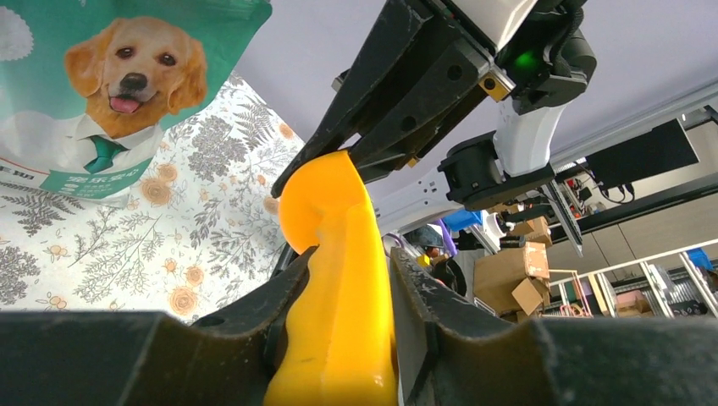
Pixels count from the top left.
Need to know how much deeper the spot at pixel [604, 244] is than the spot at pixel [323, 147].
around 401.6 cm
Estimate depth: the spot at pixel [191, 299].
around 53.1 cm
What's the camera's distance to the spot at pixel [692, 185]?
around 393.9 cm
